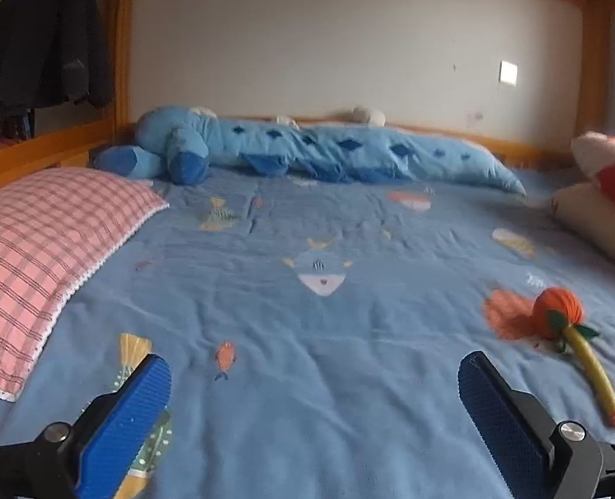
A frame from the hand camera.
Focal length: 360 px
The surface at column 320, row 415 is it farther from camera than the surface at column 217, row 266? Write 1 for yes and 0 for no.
0
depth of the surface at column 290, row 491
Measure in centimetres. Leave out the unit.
24.2
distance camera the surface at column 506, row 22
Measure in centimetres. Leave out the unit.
111.3
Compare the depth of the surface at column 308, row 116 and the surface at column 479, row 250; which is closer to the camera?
surface at column 479, row 250
